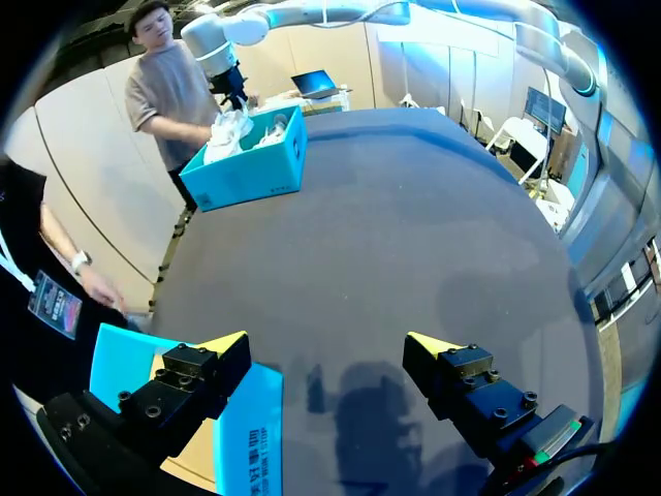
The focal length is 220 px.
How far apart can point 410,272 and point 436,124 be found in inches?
28.89

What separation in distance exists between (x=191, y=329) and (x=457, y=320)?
1.492ft

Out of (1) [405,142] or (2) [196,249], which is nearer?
(2) [196,249]

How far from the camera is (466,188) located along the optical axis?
0.444m

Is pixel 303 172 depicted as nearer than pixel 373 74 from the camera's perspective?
Yes

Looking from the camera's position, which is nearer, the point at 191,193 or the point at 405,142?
the point at 191,193

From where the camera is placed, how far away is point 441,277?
1.065ft

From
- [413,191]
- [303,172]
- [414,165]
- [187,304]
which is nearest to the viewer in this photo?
[187,304]

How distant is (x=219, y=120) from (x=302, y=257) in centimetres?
49.7

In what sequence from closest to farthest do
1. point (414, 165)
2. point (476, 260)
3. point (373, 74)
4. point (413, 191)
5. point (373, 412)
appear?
point (373, 412), point (476, 260), point (413, 191), point (414, 165), point (373, 74)

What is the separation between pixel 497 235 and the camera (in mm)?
350

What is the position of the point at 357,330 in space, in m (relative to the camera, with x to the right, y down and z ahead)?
(0.042, 0.111, 0.299)

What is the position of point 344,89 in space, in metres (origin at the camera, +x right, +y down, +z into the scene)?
(0.133, -1.364, 1.447)

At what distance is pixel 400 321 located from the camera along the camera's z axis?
0.295 metres

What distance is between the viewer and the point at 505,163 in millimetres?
1734

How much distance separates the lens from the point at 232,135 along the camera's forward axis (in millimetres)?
518

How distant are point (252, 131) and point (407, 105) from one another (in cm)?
137.5

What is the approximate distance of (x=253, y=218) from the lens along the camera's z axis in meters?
0.489

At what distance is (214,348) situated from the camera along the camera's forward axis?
0.252ft

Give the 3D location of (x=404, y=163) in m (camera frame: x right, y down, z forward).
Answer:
(0.207, -0.244, 0.537)

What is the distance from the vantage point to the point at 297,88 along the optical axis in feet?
4.907

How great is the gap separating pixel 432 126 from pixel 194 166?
33.69 inches

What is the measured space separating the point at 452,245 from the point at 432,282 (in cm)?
9.4
